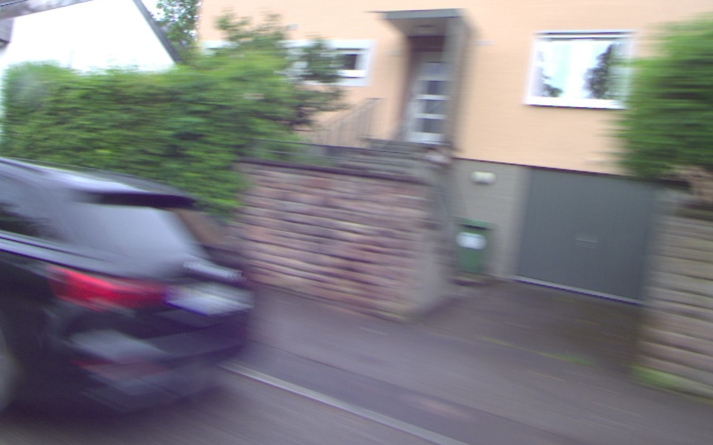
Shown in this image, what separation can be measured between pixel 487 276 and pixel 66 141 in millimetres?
8158

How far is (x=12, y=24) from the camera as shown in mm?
20235

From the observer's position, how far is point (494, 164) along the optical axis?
1176 cm

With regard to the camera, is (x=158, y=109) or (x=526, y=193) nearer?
(x=158, y=109)

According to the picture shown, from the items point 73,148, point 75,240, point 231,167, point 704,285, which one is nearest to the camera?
point 75,240

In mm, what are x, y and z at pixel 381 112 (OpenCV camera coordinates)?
(562, -2381, 12861)

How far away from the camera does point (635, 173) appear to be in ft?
24.0

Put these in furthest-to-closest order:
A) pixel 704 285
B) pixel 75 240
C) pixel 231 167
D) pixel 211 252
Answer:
pixel 231 167
pixel 704 285
pixel 211 252
pixel 75 240

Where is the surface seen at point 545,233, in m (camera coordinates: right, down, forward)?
(3.61, 0.19, 11.34)

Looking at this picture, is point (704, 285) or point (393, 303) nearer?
point (704, 285)

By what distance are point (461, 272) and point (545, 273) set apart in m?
1.63

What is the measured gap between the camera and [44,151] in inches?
395

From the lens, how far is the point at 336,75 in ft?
36.3

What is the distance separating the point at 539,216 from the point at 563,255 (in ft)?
2.73

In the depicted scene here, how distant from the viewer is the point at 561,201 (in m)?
11.3

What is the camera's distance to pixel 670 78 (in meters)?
5.93

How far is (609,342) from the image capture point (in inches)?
312

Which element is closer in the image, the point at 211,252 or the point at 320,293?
the point at 211,252

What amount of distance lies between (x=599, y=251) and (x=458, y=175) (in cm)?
297

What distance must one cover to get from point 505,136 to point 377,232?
5420 millimetres

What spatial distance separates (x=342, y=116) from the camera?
12095 millimetres

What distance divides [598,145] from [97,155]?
9104 mm

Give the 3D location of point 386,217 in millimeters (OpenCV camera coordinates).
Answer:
(365, -56, 7295)
